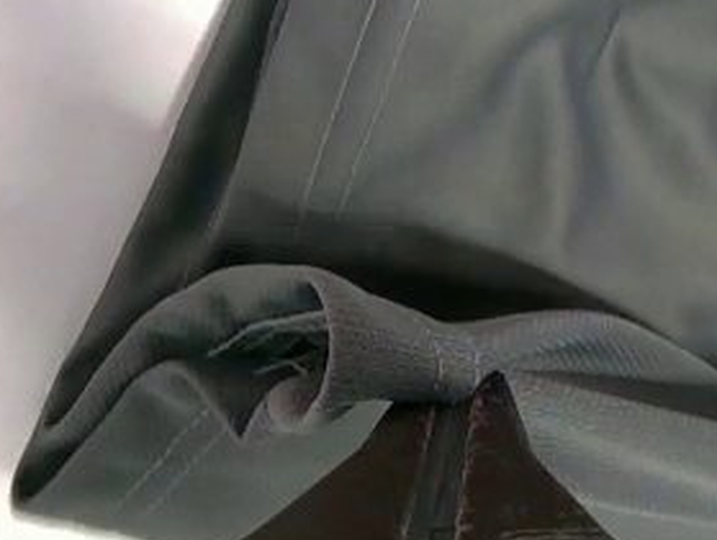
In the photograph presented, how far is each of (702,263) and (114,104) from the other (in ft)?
0.397

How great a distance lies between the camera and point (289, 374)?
182mm

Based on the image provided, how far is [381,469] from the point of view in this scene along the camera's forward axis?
4.02 inches

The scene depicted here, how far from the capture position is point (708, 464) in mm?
209

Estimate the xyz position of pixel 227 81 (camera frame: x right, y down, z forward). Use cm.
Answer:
(-2.2, -3.3, 18.0)

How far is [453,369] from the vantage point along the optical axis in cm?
14.1

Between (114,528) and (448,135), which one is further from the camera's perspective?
(114,528)

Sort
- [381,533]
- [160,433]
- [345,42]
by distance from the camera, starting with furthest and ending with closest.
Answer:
1. [160,433]
2. [345,42]
3. [381,533]

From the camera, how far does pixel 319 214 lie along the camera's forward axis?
0.188 metres

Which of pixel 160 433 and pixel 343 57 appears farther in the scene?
pixel 160 433

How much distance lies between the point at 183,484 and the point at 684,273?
0.366ft

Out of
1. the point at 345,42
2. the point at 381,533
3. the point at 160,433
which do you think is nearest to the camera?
the point at 381,533

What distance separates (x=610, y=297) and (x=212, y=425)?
0.084m

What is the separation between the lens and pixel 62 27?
0.572 ft

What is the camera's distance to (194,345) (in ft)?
0.606

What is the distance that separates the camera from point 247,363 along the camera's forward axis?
0.607 ft

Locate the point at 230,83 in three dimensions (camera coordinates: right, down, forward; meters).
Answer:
(-0.022, -0.032, 0.180)

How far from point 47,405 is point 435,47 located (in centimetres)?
10.1

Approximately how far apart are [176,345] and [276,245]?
0.025 m

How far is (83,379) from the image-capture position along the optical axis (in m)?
0.200

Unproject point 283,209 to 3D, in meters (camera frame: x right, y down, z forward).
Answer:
(-0.013, -0.011, 0.187)

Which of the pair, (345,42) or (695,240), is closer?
(345,42)
